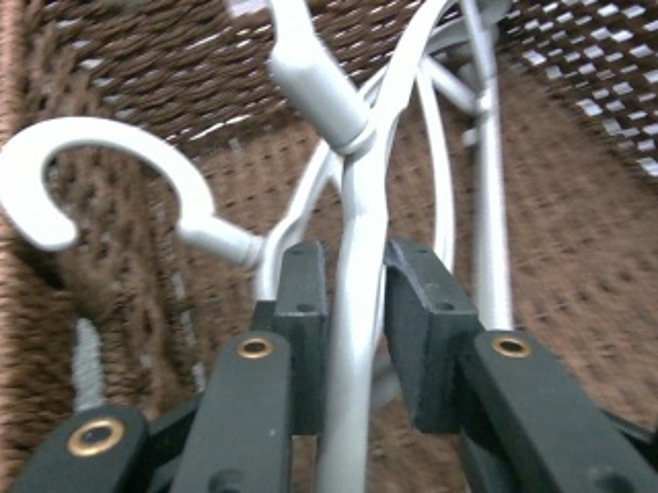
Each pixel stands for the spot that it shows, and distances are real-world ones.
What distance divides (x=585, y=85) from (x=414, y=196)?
0.117m

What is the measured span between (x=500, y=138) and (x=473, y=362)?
0.210 metres

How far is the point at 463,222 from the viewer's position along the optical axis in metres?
0.223

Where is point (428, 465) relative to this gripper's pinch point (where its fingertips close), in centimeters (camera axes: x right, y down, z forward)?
(3.1, 7.6, 5.7)

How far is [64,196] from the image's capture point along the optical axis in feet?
0.450

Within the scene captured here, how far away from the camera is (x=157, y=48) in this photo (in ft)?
0.737

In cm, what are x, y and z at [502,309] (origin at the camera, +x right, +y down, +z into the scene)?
(7.2, 2.6, 18.5)

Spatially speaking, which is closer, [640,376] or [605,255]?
[640,376]

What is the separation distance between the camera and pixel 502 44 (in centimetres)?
28.8

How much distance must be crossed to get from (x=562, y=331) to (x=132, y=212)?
0.196m

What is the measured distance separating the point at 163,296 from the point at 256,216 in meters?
0.066

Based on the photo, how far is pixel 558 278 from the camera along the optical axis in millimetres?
205

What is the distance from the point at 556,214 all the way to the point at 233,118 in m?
0.189

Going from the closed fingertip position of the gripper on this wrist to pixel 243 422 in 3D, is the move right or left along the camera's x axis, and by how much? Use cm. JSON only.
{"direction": "left", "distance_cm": 1.8}

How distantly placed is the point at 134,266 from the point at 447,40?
20.3 centimetres

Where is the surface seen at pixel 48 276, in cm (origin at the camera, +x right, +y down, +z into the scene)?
(-7.7, 0.8, 12.0)

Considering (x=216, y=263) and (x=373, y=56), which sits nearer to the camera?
(x=216, y=263)

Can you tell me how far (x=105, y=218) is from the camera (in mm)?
171

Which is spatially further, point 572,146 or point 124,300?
point 572,146

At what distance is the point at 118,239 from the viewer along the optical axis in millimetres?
174

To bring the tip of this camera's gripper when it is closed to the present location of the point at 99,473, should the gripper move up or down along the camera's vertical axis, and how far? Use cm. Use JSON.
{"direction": "down", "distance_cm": 1.9}

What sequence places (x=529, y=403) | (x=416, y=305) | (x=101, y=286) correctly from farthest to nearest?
(x=101, y=286) → (x=416, y=305) → (x=529, y=403)

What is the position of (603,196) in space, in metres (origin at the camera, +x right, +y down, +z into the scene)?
(0.137, -0.025, 0.225)

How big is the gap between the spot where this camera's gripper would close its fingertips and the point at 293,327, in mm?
39

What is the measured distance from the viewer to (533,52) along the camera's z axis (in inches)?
10.76

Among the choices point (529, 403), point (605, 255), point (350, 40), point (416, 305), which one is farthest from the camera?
point (350, 40)

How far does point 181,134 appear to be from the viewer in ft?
0.868
